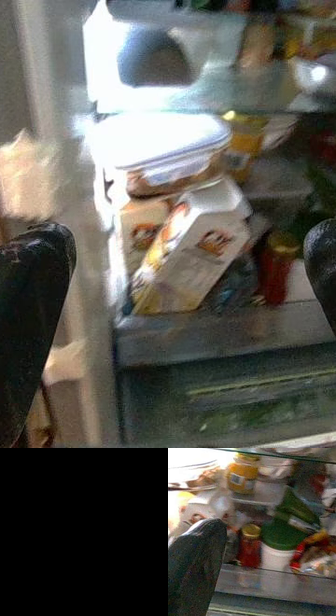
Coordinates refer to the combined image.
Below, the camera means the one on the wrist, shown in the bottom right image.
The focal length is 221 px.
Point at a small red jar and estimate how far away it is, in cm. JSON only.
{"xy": [249, 544], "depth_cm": 45.8}
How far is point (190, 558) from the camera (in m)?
0.065
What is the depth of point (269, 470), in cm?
51.8
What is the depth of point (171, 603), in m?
0.056
